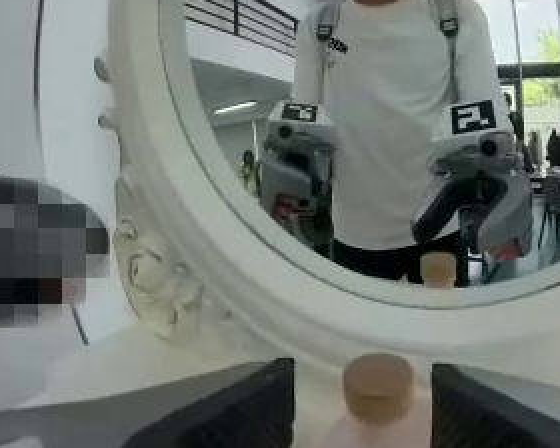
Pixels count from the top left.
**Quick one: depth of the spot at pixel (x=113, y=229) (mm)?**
About 350 millimeters.

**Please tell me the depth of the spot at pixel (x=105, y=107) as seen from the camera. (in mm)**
About 310 millimeters.

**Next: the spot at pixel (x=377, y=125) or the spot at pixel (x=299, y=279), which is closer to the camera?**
The spot at pixel (x=299, y=279).

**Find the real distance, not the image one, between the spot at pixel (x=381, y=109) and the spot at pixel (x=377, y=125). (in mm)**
About 34 millimeters.

